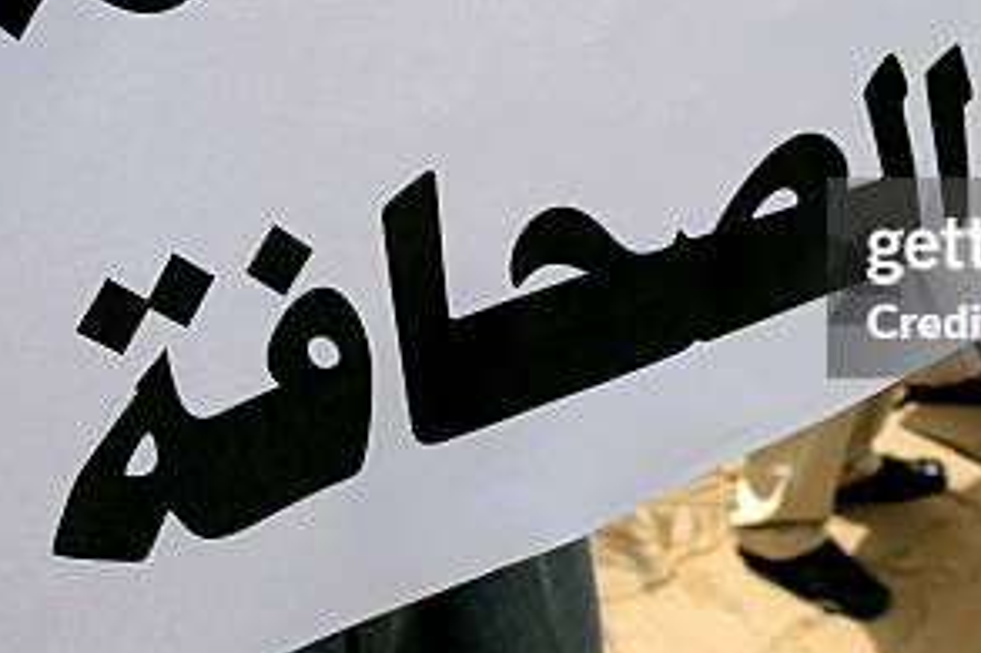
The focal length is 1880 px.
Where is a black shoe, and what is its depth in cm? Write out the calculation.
Location: (825, 581)
Endpoints: (738, 554), (888, 601)
Span in the image = sqrt((888 - 738)^2 + (601 - 554)^2) = 157 px
Actual span ≈ 24.5 cm
Depth = focal length * actual span / span in the image = 1880 * 24.5 / 157 = 293.4 cm
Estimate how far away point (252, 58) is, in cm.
151.1
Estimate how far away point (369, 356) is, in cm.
157.4
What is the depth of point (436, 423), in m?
1.60
